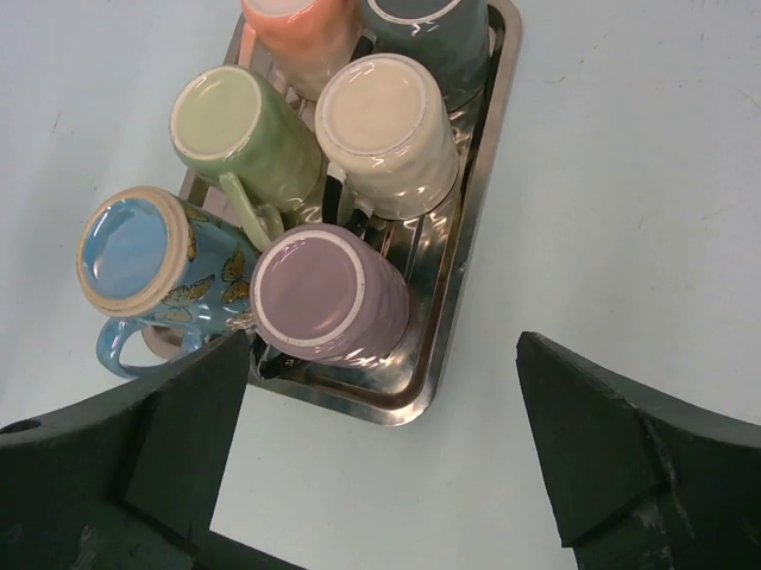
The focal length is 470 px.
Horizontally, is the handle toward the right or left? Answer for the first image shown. Left
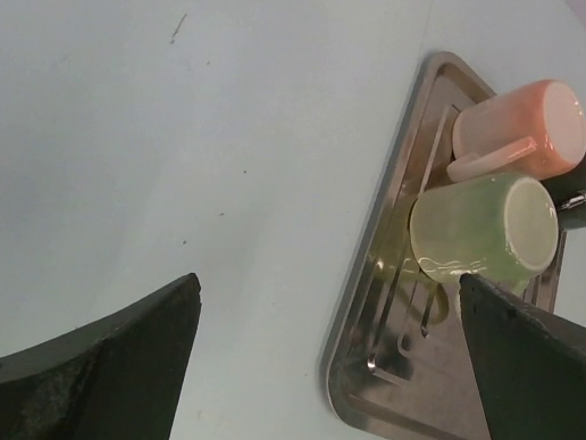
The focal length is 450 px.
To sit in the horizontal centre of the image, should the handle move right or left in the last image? Left
